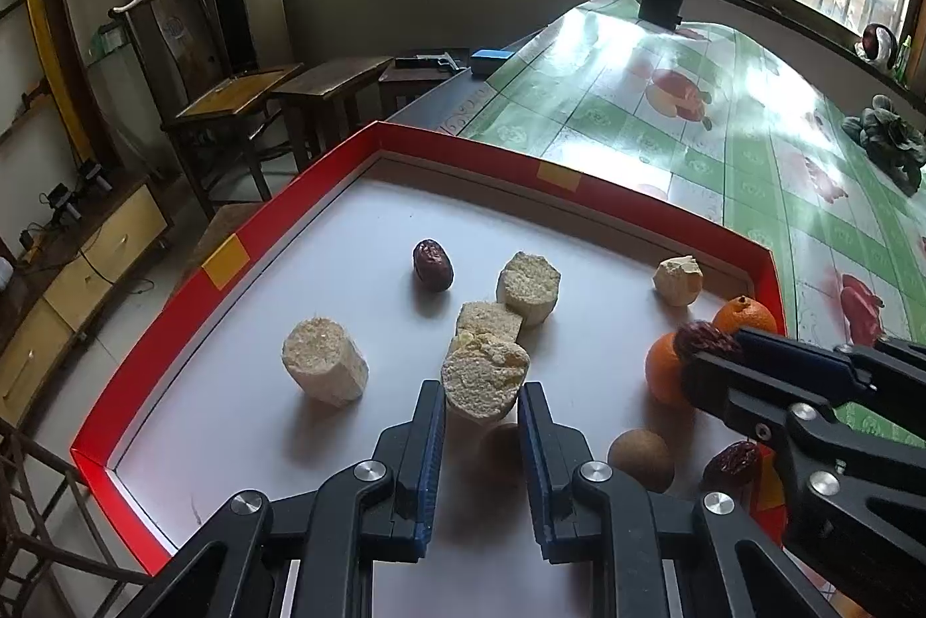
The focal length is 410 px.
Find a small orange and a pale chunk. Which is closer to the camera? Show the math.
Small orange: at (740, 312), depth: about 15.4 cm
Pale chunk: at (482, 376), depth: about 12.2 cm
Comparison: 12.2 < 15.4
Answer: pale chunk
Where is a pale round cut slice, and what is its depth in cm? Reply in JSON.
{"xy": [324, 361], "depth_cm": 13.4}
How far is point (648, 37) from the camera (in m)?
0.39
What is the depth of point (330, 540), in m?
0.06
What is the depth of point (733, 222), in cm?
25.2
